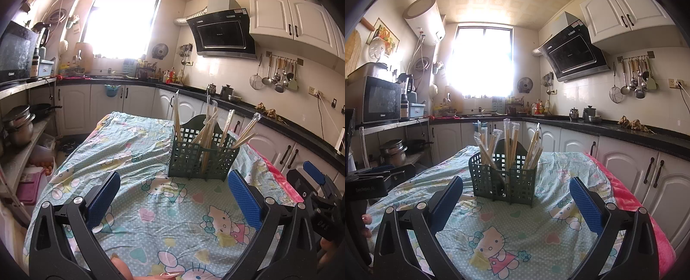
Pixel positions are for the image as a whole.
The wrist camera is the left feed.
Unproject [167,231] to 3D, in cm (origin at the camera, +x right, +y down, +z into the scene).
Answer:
(-0.9, 16.6, 19.2)

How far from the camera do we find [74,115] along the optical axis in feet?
3.832

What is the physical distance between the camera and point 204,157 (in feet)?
1.051

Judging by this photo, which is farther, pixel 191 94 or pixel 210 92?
pixel 210 92

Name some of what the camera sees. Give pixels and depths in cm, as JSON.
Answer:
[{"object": "dark green plastic utensil caddy", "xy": [202, 158], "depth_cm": 32.3}, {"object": "pale blue cartoon-print cloth", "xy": [150, 207], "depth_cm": 23.6}]

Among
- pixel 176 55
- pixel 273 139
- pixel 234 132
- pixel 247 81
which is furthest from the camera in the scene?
pixel 176 55

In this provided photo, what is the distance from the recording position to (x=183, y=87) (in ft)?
4.311

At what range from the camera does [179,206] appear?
250mm

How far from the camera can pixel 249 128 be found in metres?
0.271

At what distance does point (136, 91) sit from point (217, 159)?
143.8 cm

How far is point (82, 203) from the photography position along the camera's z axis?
5.6cm

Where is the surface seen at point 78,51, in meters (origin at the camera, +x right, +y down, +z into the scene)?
(-1.142, -1.048, 1.051)

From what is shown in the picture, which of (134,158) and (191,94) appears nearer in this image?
(134,158)

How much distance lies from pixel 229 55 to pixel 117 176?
66.15 inches

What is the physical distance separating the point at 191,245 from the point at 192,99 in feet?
3.725

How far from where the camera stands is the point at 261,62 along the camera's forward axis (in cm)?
100.0

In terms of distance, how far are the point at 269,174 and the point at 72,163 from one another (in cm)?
66.9

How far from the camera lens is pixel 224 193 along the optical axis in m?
0.305
